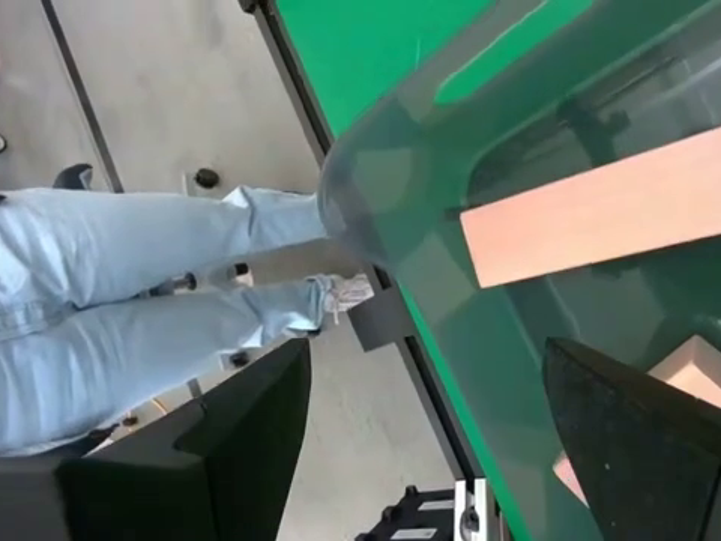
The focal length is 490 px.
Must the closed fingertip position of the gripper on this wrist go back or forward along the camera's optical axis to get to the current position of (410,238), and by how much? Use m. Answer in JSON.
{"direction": "forward", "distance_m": 0.064}

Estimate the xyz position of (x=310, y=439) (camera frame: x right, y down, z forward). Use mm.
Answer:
(-149, 507, 1464)

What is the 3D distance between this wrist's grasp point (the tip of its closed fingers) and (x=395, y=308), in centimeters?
13.0

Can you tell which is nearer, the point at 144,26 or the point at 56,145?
the point at 144,26

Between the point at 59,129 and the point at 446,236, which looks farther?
the point at 59,129

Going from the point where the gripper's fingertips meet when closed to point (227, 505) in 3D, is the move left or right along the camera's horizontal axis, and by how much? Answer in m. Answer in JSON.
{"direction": "left", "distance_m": 0.032}

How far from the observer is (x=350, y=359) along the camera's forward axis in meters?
1.301

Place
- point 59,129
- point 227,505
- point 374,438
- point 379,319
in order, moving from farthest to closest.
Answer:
point 59,129 → point 374,438 → point 379,319 → point 227,505

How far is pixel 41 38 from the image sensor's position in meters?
2.060

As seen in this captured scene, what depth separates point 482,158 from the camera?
0.195 metres

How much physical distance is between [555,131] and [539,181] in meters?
0.019

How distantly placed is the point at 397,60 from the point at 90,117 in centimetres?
210.2

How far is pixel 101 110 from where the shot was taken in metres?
1.892

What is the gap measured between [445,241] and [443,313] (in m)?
0.032

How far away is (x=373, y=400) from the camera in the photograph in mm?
1279

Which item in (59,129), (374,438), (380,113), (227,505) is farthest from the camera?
(59,129)

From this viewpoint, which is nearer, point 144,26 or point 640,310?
point 640,310

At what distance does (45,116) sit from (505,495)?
8.401 ft

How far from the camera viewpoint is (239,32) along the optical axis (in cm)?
135.7

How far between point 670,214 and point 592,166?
3.7cm

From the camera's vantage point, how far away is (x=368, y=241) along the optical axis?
15.4 centimetres

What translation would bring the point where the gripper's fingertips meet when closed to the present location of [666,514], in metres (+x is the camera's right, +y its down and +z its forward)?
(0.027, 0.014, -0.044)

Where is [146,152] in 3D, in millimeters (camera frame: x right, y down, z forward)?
(-757, -418, 1754)

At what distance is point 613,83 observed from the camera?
0.164 m

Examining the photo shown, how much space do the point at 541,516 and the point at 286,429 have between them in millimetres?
123

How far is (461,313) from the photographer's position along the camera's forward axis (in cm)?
17.8

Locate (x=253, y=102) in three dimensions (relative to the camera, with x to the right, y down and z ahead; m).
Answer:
(-0.298, -0.467, 1.373)
